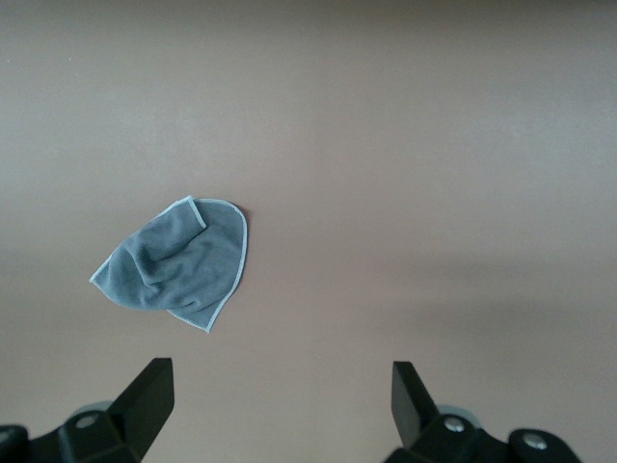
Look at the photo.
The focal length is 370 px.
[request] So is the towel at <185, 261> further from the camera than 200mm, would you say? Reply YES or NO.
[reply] YES
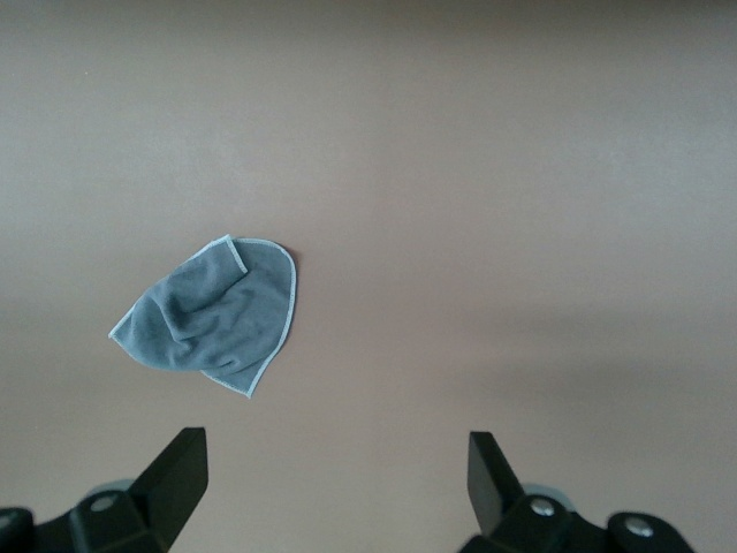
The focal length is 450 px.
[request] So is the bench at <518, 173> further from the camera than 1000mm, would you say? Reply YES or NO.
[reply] NO
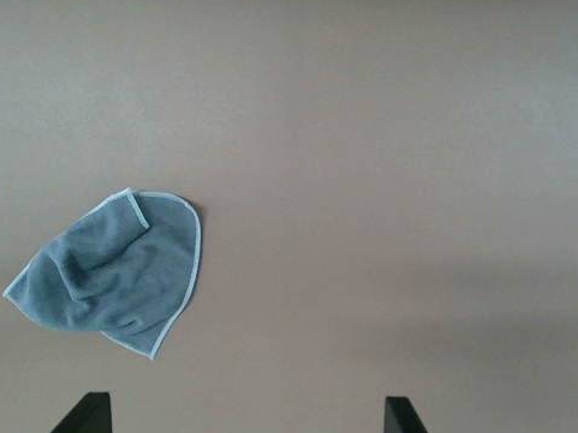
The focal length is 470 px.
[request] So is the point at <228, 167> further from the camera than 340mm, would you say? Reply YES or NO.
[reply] YES
